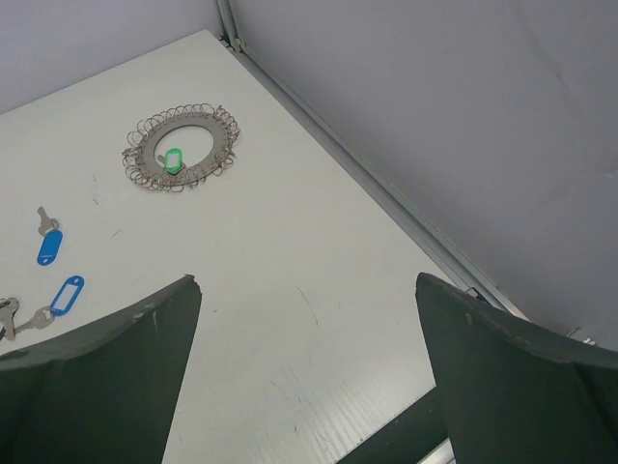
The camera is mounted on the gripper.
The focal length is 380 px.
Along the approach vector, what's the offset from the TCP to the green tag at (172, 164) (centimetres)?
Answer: 31.4cm ahead.
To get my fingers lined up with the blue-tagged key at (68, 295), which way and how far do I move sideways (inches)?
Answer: 10.6in to the left, roughly.
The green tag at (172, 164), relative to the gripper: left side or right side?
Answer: left
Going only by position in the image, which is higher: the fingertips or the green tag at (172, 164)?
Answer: In the image, the green tag at (172, 164) appears higher than the fingertips.
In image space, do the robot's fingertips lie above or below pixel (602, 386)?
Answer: In the picture, the robot's fingertips are above pixel (602, 386).
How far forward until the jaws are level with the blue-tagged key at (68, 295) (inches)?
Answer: The blue-tagged key at (68, 295) is 5.2in ahead.
